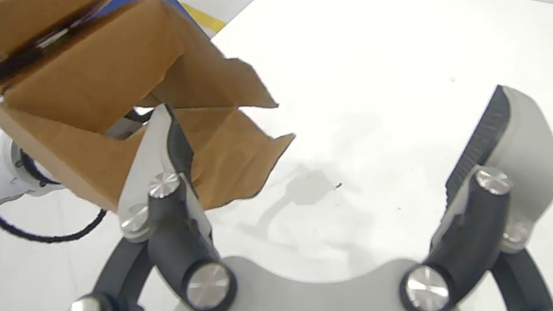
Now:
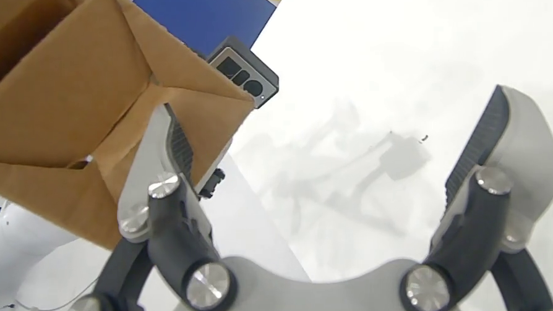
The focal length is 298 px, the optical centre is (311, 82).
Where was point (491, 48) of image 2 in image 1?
[393, 107]
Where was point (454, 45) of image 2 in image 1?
[366, 99]
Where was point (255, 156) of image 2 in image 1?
hidden
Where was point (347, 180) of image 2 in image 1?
[258, 208]
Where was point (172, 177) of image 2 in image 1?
on the gripper
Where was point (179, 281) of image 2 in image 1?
on the gripper
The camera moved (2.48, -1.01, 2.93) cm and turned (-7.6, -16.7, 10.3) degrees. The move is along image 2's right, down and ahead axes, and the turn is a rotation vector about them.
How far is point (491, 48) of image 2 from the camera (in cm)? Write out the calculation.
In image 1: (393, 107)
Lens distortion: small
Corrected for the turn = (393, 107) rotated by (7.6, 16.7, -10.3) degrees = (498, 42)
Shift in x = 498 − 491 = 7 px, too small to triangulate
Depth by eye ≈ 32.5 cm
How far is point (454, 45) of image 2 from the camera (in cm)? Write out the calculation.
In image 1: (366, 99)
Lens distortion: small
Corrected for the turn = (366, 99) rotated by (7.6, 16.7, -10.3) degrees = (463, 39)
Shift in x = 463 − 454 = 9 px, too small to triangulate
Depth by eye ≈ 35.4 cm
